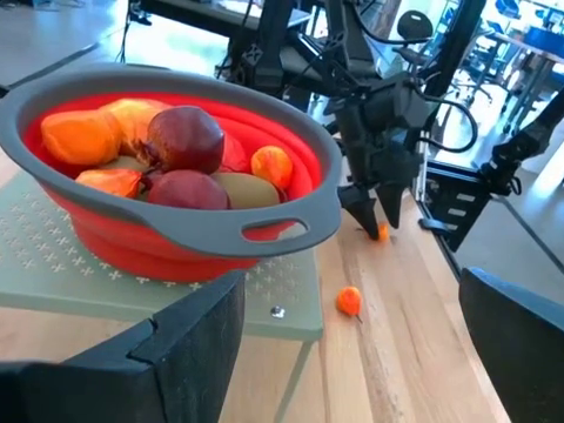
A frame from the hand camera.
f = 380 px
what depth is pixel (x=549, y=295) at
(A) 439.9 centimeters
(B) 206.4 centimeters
B
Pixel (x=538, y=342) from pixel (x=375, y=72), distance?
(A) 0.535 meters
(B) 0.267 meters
A
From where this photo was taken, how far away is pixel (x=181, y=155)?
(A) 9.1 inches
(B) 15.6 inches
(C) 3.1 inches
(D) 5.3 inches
A
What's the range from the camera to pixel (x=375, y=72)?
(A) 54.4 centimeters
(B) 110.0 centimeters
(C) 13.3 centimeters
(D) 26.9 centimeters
A
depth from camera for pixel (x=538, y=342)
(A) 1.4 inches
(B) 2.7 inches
B
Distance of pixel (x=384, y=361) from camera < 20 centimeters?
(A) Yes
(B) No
B
